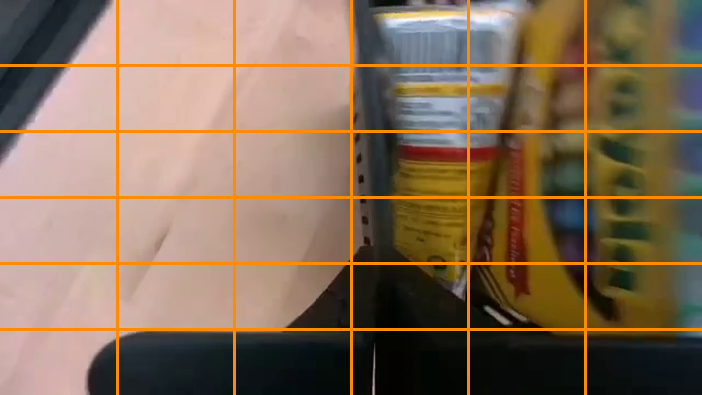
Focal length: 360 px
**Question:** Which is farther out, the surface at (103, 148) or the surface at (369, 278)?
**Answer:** The surface at (103, 148)

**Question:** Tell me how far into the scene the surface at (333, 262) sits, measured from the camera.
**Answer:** 133 mm

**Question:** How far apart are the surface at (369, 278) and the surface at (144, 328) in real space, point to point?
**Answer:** 87 mm

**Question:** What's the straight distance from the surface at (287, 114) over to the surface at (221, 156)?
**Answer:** 29 mm

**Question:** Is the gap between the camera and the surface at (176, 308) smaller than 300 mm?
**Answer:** Yep

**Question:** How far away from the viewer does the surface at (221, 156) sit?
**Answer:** 129 mm

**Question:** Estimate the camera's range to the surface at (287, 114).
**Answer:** 135 mm

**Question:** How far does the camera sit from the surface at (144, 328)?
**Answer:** 119 mm

